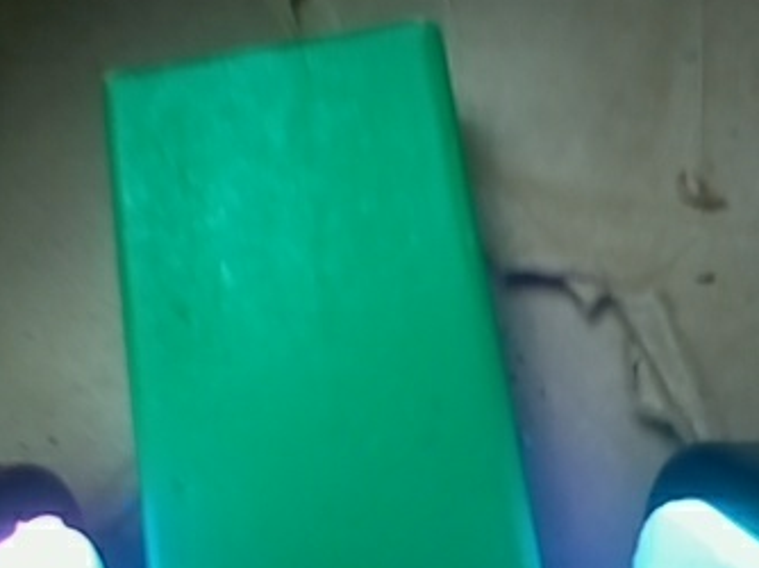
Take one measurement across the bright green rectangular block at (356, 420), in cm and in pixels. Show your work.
Physical size ≈ 2.9 cm
Edges: (140, 452), (507, 399)
Size in pixels = √((507 - 140)² + (452 - 399)²) = 371 px
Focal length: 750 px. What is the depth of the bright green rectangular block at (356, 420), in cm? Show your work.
Distance from the camera = focal length · physical size / size in pixels = 750 · 2.9 / 371 = 5.9 cm
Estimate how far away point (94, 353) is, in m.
0.083
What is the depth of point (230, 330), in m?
0.060
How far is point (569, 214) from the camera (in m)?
0.078
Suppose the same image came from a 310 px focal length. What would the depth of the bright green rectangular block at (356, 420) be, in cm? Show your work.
Distance from the camera = focal length · physical size / size in pixels = 310 · 2.9 / 371 = 2.4 cm
